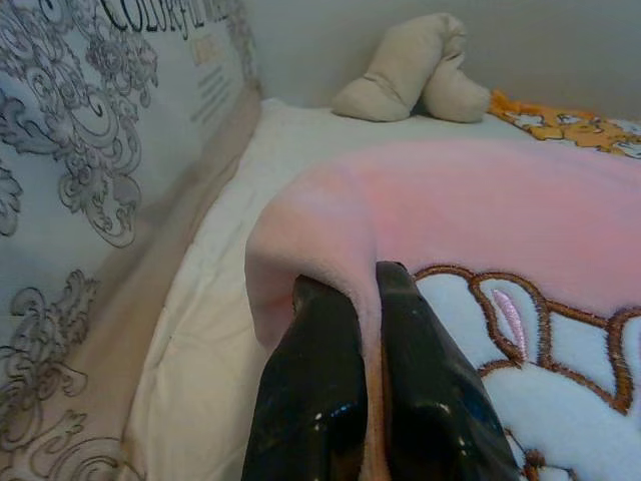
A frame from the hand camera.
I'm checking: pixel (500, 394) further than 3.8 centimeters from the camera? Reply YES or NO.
YES
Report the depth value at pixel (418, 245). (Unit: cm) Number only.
12.1
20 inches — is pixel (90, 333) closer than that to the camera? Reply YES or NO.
YES
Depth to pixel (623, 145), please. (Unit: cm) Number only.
102.7
